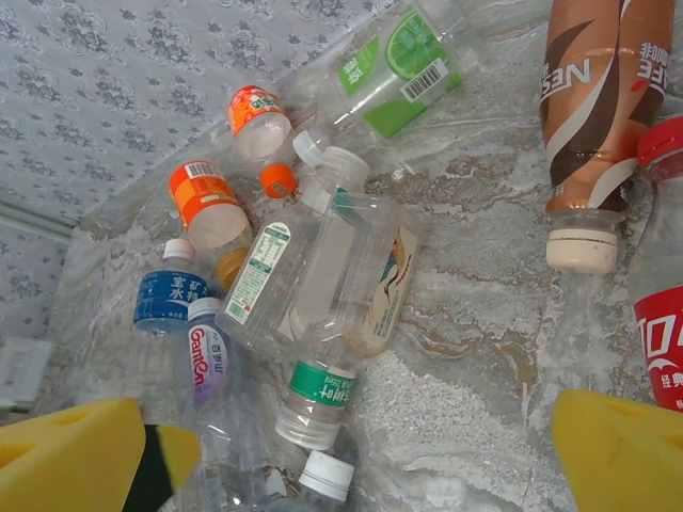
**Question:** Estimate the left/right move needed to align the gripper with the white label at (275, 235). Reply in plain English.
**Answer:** The lateral move that lines the hand up with the white label at (275, 235) is 49 millimeters left.

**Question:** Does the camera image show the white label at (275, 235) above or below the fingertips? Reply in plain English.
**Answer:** The white label at (275, 235) appears above the fingertips in the camera image.

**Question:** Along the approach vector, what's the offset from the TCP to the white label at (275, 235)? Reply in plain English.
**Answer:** In the gripper's forward direction, the gap from the tips to the white label at (275, 235) measures 214 millimeters.

